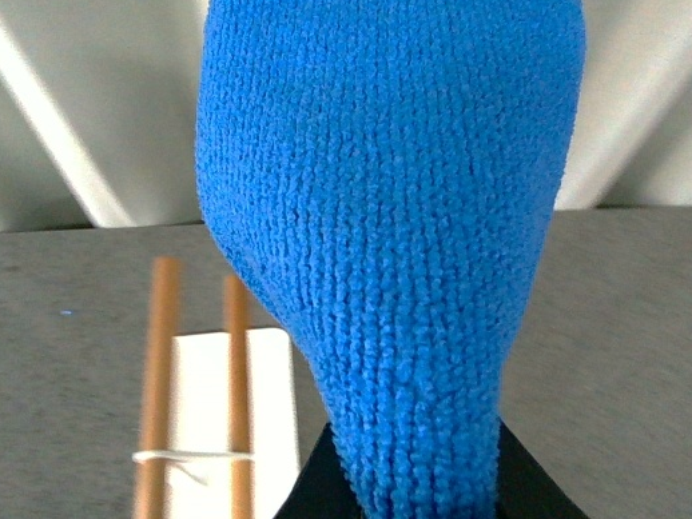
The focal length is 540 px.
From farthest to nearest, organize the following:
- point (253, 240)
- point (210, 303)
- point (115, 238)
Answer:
1. point (115, 238)
2. point (210, 303)
3. point (253, 240)

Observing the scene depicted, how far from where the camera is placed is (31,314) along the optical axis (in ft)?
1.532

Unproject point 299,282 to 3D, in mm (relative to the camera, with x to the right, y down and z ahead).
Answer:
(-7, 3, 78)

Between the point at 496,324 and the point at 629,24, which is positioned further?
the point at 629,24

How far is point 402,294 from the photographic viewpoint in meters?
0.070

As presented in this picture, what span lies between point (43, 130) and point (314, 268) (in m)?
0.413

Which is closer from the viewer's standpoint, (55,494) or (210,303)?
(55,494)

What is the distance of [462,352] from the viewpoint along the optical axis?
0.068m

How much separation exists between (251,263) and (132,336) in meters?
0.412

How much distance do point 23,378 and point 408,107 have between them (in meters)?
0.458

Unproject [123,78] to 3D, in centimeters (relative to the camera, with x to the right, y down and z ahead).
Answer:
(-16.1, -13.2, 38.9)

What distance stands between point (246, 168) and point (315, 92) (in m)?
0.018

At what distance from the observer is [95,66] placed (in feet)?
1.220

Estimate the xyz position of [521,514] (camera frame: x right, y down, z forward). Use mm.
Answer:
(22, 31, 65)

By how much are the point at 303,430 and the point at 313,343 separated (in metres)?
0.366

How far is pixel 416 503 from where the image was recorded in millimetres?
63

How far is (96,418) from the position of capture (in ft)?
1.373

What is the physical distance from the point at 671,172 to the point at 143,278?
20.63 inches

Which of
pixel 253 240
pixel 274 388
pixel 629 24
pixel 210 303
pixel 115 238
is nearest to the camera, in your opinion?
pixel 253 240

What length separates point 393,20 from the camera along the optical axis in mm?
102

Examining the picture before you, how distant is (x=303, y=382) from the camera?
0.441 meters

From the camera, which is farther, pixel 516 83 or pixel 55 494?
pixel 55 494

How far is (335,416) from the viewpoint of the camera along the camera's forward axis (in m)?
0.071
